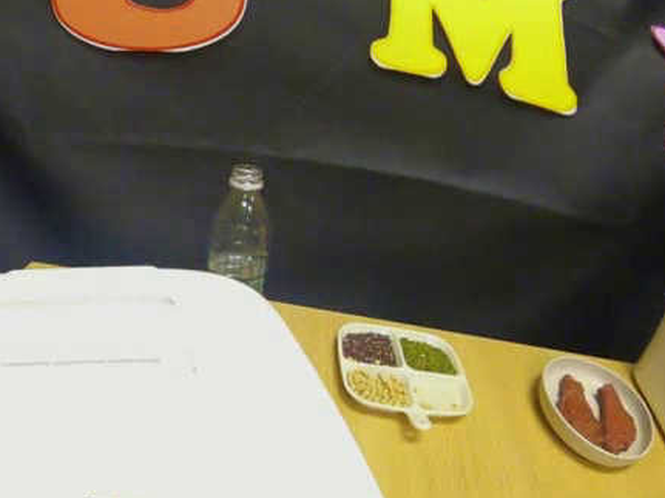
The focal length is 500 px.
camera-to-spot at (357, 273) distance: 73 cm
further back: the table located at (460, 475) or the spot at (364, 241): the spot at (364, 241)
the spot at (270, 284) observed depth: 72 cm
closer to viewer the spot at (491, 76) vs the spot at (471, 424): the spot at (471, 424)
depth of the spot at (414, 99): 64 cm
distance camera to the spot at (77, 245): 63 cm
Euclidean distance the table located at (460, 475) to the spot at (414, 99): 51 cm
